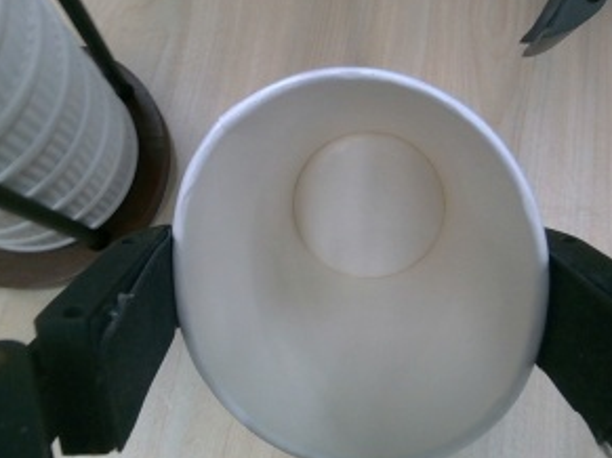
(1) If I'm looking through this camera, how far away is pixel (x=55, y=234)? Round it.
Solution: 0.16 meters
(2) How distant is pixel (x=451, y=442) from pixel (x=55, y=234)? Round it.
Solution: 0.14 meters
(3) checking depth order, pixel (x=451, y=442) or pixel (x=608, y=11) nearer the camera?
Solution: Pixel (x=451, y=442)
(4) which one closer to camera, pixel (x=577, y=70) or pixel (x=270, y=400)?
Solution: Pixel (x=270, y=400)
(5) how far away is pixel (x=438, y=324) from the camera in this shot
Round it.
Solution: 0.10 meters
(6) distance camera pixel (x=554, y=200)
Round it.
Solution: 0.21 meters
